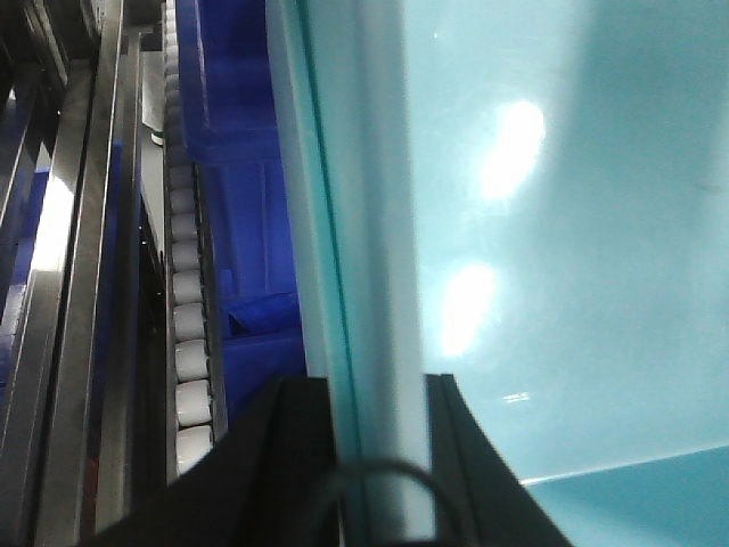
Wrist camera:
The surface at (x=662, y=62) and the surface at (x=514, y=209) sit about 7.9 cm from each other.
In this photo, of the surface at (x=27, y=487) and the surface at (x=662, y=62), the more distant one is the surface at (x=27, y=487).
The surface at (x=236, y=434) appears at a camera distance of 8.6 cm.
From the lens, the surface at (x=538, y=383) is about 21.4 cm away.
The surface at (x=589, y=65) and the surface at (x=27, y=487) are 37.0 cm apart.
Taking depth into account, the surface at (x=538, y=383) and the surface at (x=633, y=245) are 6.4 cm apart.
